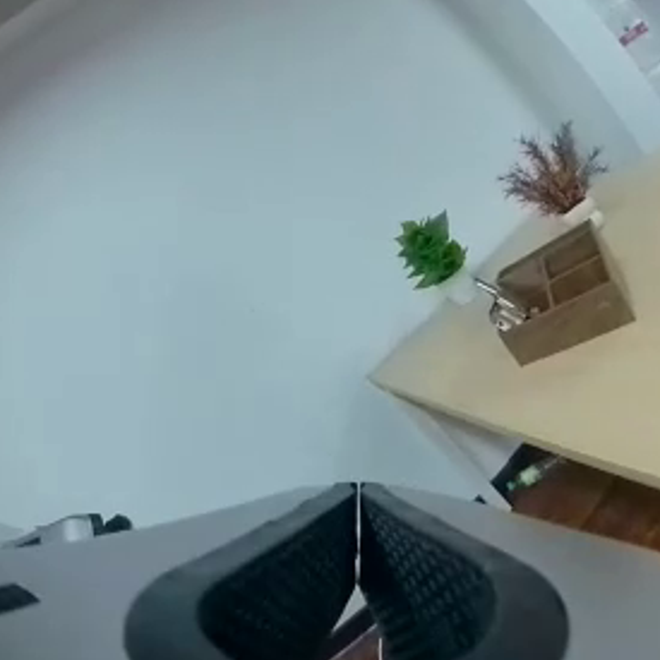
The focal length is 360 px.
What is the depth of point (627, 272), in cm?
53.7
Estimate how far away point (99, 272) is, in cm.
94.9
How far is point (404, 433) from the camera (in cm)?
117.9
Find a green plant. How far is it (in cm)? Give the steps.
Pixel: (433, 250)
Edge pixels: (417, 219), (444, 283)
Size in the image = √((444 − 417)² + (283 − 219)²) = 69 px
Real size ≈ 19.4 cm
Depth = focal length × real size / size in the image = 360 × 19.4 / 69 = 101.2 cm
